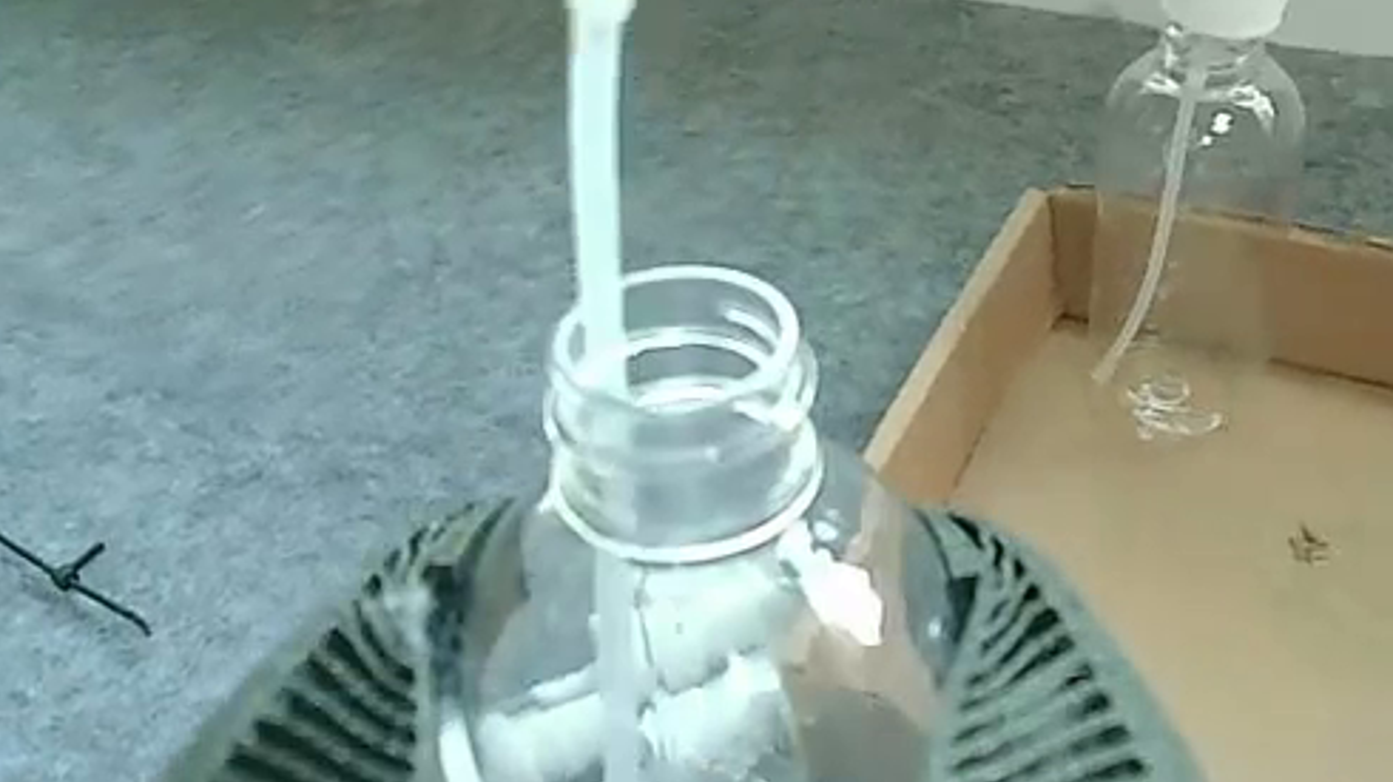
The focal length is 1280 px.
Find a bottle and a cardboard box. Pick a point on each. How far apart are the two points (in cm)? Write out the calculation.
Bottle: at (1201, 160), depth ~ 26.2 cm
Cardboard box: at (1365, 592), depth ~ 26.6 cm
Difference across the image ~ 9.6 cm
Depth difference = 26.6 - 26.2 = 0.4 cm
Total distance = sqrt(difference across the image**2 + depth difference**2) = sqrt(9.6**2 + 0.4**2) = 9.6 cm
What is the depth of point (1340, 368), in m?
0.31
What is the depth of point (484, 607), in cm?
10.7
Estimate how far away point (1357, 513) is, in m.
0.28
